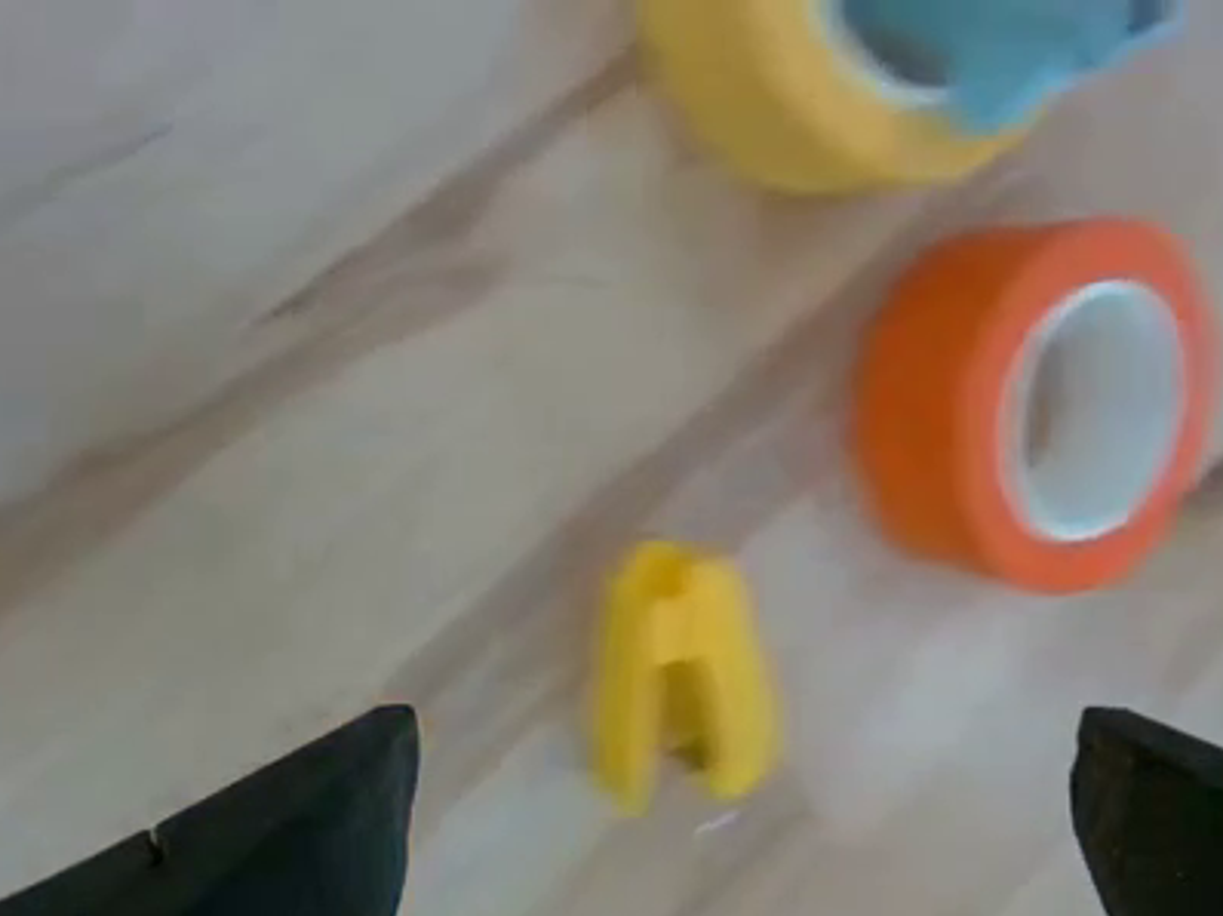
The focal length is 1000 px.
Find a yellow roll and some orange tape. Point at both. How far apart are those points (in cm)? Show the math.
Yellow roll: at (791, 102), depth ≈ 12.5 cm
Orange tape: at (987, 379), depth ≈ 14.8 cm
Difference across the image ≈ 4.5 cm
Depth difference = 14.8 - 12.5 = 2.3 cm
Total distance = √(difference across the image² + depth difference²) = √(4.5² + 2.3²) = 5.1 cm
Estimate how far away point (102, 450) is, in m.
0.11
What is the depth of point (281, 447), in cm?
12.4
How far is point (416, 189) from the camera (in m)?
0.12
